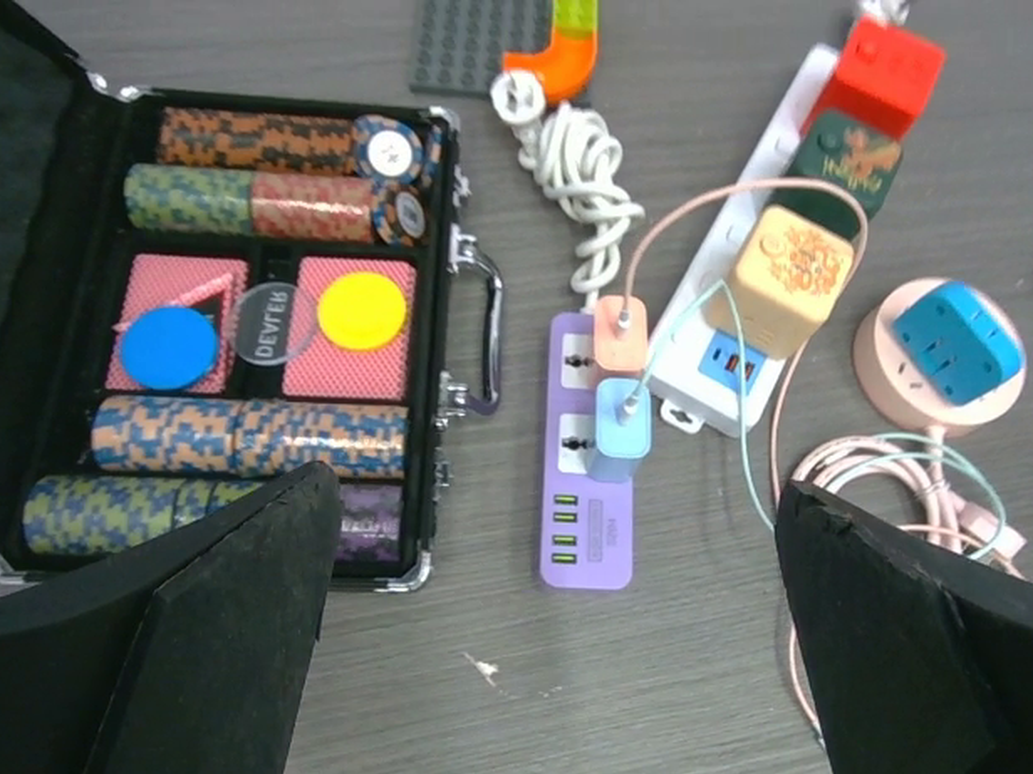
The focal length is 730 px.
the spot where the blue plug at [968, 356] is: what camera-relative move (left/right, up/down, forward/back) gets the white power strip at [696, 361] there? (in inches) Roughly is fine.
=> 6 right / 0 up / 1 back
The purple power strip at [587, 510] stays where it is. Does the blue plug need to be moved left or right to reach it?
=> left
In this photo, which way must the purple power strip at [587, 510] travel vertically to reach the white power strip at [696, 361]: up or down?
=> up
